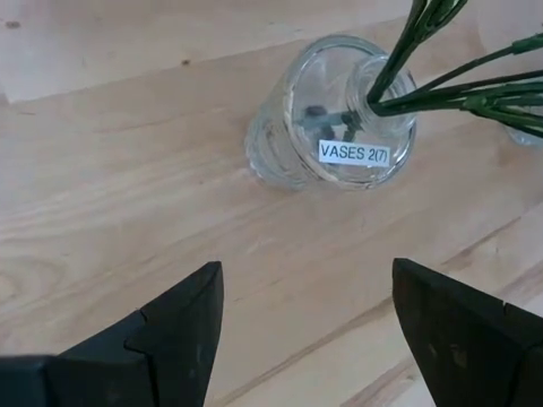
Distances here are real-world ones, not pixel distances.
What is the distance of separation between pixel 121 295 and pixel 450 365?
0.532 ft

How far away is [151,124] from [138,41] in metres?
0.046

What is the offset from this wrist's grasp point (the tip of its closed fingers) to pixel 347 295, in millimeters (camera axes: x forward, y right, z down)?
(135, 41, 41)

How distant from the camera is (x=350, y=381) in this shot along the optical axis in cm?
24.2

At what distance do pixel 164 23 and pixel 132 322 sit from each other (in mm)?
186

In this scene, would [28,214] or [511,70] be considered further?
[511,70]

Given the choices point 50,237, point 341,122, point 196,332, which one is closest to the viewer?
point 196,332

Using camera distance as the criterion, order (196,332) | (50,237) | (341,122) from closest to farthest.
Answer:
(196,332) < (341,122) < (50,237)

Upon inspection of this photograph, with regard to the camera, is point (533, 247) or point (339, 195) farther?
point (533, 247)

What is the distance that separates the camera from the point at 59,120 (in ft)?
0.596

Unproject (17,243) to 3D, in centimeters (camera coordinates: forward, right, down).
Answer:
(17.2, -12.1, 1.9)

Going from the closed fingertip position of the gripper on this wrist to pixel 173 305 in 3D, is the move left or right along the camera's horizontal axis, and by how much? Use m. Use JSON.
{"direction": "left", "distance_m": 0.030}

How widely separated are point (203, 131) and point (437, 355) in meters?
0.168

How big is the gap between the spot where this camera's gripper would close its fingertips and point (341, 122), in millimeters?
72

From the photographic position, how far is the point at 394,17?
27.1 centimetres

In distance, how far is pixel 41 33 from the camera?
0.591 feet

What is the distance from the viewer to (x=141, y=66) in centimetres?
19.9

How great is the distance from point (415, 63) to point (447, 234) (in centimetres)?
13.3

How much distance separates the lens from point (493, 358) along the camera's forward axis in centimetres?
6.4

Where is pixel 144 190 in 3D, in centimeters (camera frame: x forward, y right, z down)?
(19.6, -6.8, -0.7)

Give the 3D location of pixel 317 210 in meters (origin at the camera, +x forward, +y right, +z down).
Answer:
(0.238, 0.030, 0.005)

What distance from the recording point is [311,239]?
0.235 metres

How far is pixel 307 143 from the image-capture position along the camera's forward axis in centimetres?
15.0

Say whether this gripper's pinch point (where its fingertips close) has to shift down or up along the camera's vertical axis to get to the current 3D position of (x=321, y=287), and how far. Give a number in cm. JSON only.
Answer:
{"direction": "down", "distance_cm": 3.4}

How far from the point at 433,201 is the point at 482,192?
0.055 meters

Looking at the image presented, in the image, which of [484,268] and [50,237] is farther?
[484,268]

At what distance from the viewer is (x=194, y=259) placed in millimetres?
205
